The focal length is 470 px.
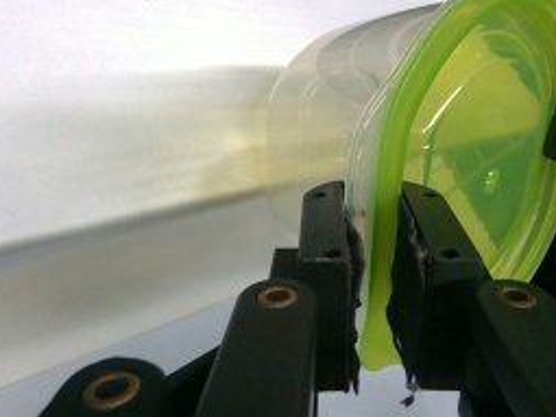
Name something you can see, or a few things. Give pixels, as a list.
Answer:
- clear plastic tub (321, 86)

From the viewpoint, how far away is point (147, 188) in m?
0.348

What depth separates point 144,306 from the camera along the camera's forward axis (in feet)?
1.020

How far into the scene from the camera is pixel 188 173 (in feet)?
1.215

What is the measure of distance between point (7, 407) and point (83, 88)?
0.218 meters

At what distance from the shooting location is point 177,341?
1.056ft

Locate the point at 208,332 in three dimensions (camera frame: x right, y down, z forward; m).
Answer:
(-0.047, 0.086, 0.334)

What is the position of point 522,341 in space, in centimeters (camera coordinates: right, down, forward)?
(3.0, 1.6, 5.5)

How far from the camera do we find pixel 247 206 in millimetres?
382

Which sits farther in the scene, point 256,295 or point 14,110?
point 14,110

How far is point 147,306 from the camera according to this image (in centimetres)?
31.1

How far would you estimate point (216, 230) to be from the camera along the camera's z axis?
35.9 cm

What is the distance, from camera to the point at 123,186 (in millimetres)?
340

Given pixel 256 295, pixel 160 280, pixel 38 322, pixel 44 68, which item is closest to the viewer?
pixel 256 295

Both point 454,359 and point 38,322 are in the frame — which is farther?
point 38,322

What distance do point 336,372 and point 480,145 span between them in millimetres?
102

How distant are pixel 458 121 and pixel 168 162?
0.264m
